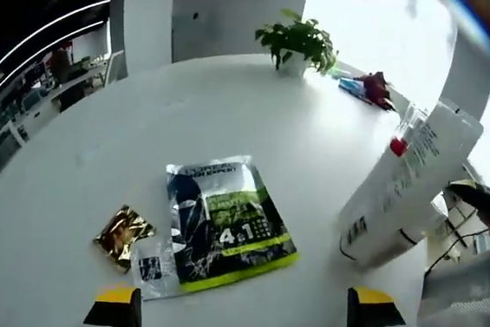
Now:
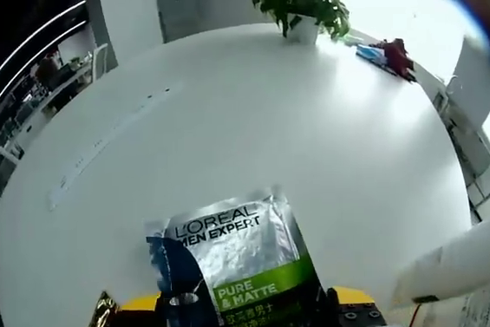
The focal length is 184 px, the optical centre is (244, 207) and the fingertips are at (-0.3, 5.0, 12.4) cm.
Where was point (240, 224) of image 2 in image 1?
[225, 170]
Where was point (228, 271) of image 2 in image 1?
[216, 190]
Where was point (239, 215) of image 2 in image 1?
[225, 166]
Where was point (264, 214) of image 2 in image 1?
[239, 167]
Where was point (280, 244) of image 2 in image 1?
[248, 181]
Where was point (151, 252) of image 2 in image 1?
[168, 180]
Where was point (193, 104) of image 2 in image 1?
[199, 113]
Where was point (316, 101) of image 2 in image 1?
[298, 122]
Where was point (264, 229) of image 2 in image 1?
[239, 173]
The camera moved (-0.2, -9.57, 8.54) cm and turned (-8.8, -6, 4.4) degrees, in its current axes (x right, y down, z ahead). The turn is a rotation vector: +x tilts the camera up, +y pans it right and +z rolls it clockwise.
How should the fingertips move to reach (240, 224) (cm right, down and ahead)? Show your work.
Match in image 1: (225, 170)
Lens distortion: small
Without the rotation = (225, 170) rotated by (8.8, 6, -4.4) degrees = (240, 141)
Parallax in y = 141 − 224 = -83 px
Pixels from centre = 141 − 207 = -66 px
Depth = (focal length × move down − pixels from centre × move ahead) ÷ parallax = (184 × (-9.57) − (-66) × 8.54) ÷ (-83) = (-1760.88 − (-563.64)) ÷ (-83) = -1197.24 ÷ (-83) = 14.4 cm
Right of the camera = (x − centre x) × depth ÷ focal length = (240 − 244) × 14.4 ÷ 184 = -0.3 cm
Down from the camera = (y − centre y) × depth ÷ focal length = (224 − 207) × 14.4 ÷ 184 = 1.3 cm
Offset = (right, down, depth) − fingertips = (-0.3, 1.3, 14.4) − (-0.3, 5.0, 12.4) = (0.0, -3.7, 2.0) cm
Between the fingers? no
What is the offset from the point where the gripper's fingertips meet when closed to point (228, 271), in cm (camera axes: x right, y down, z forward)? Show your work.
Match in image 1: (216, 190)
Lens distortion: small
Without the rotation = (216, 190) rotated by (8.8, 6, -4.4) degrees = (233, 163)
Parallax in y = 163 − 271 = -108 px
Pixels from centre = 163 − 207 = -44 px
Depth = (focal length × move down − pixels from centre × move ahead) ÷ parallax = (184 × (-9.57) − (-44) × 8.54) ÷ (-108) = (-1760.88 − (-375.76)) ÷ (-108) = -1385.12 ÷ (-108) = 12.8 cm
Right of the camera ≈ -1.2 cm
Down from the camera ≈ 4.6 cm
Offset = (right, down, depth) − fingertips = (-1.2, 4.6, 12.8) − (-0.3, 5.0, 12.4) = (-0.9, -0.4, 0.4) cm
Between the fingers? yes
